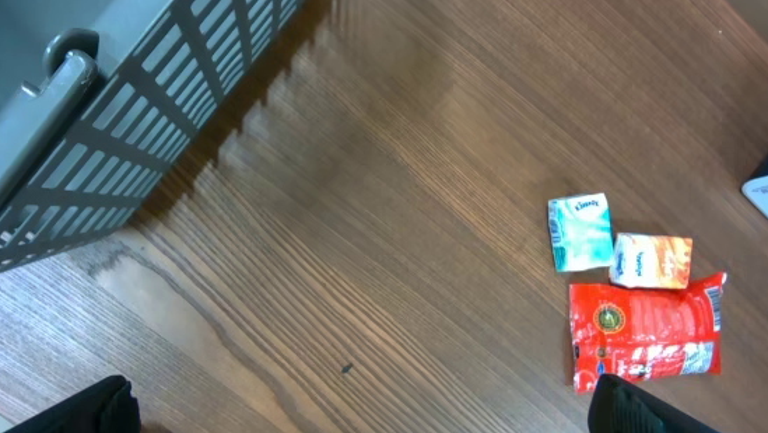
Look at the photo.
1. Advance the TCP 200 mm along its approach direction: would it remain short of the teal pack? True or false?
true
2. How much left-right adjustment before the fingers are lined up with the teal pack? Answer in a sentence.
The left/right displacement of the teal pack relative to the tool tip is 208 mm right.
